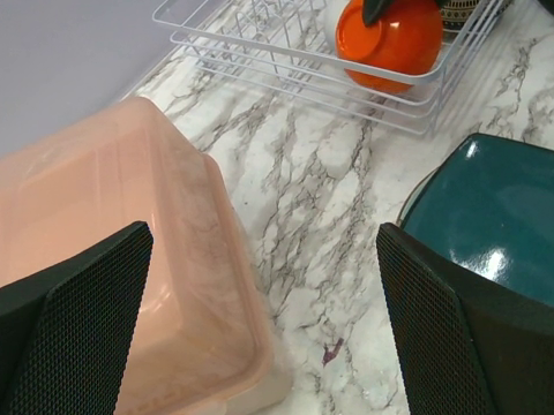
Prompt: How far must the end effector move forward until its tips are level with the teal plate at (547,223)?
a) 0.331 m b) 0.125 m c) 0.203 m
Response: b)

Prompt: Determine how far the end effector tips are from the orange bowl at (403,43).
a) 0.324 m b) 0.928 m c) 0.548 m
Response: a)

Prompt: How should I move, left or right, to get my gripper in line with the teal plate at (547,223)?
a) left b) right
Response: b)

